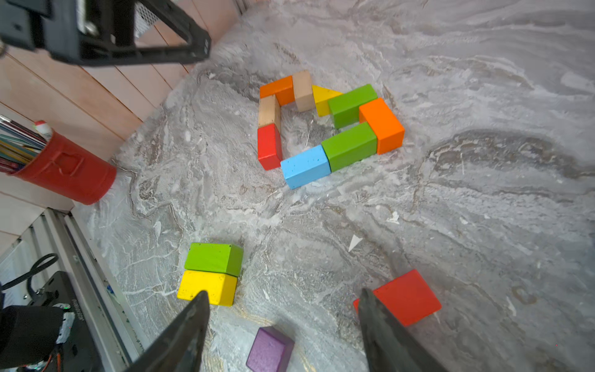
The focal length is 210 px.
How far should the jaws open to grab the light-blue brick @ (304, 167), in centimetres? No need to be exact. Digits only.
4
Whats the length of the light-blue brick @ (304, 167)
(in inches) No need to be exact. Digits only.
2
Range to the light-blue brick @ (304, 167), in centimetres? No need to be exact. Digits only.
26
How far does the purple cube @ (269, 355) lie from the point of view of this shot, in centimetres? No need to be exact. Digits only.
18
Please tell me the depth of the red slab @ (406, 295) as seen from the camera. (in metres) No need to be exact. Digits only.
0.17
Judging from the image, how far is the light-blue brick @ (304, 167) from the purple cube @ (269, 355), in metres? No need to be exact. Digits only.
0.18
